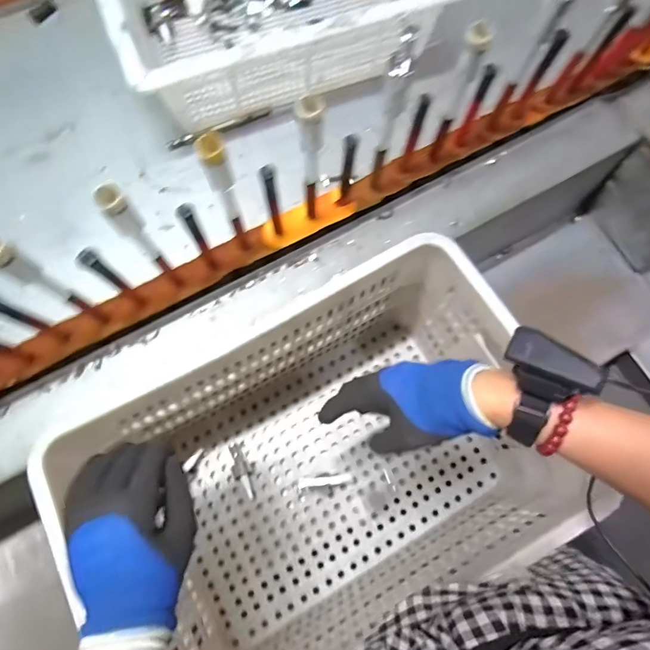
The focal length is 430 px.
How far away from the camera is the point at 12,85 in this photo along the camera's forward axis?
0.721 meters

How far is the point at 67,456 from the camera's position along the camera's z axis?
45.9 centimetres

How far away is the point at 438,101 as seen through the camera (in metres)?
0.542

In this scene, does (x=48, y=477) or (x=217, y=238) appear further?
(x=217, y=238)

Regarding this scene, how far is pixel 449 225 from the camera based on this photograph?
0.656m

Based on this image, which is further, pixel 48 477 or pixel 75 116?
pixel 75 116

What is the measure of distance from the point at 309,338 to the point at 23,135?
0.584 metres

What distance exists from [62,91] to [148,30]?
179 millimetres

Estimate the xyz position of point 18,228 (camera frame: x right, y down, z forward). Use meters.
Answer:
(-0.444, -0.140, 0.625)

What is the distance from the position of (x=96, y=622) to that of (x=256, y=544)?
33.0 cm

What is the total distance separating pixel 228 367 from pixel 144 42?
60.2 centimetres

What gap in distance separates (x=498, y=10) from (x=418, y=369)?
749 millimetres

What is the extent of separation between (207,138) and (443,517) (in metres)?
0.622

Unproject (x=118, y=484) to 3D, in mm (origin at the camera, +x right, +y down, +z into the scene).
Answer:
(-181, 139, 378)

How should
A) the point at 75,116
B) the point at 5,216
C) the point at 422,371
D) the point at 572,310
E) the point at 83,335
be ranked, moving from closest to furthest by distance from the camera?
1. the point at 422,371
2. the point at 83,335
3. the point at 5,216
4. the point at 75,116
5. the point at 572,310

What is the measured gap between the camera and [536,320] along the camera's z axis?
3.103ft

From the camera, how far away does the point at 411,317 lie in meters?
0.758

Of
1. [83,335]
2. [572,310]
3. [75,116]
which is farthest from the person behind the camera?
[572,310]

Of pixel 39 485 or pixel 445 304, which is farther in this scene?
pixel 445 304

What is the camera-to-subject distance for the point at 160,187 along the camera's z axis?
66.9 centimetres

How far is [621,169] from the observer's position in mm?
750

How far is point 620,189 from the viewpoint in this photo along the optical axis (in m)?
0.767

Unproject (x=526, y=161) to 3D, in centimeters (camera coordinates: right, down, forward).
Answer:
(32.5, -26.4, 69.6)
